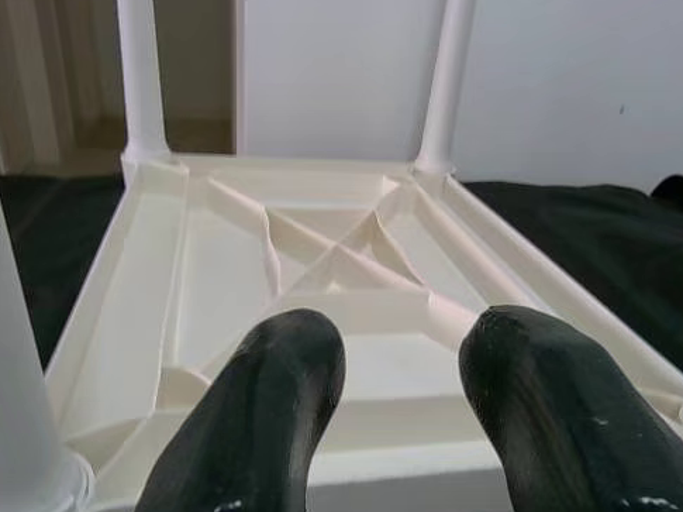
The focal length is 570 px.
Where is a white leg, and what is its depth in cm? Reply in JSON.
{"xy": [147, 144], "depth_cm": 55.1}
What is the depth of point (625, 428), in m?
0.064
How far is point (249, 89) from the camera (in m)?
0.639
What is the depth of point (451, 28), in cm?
58.4
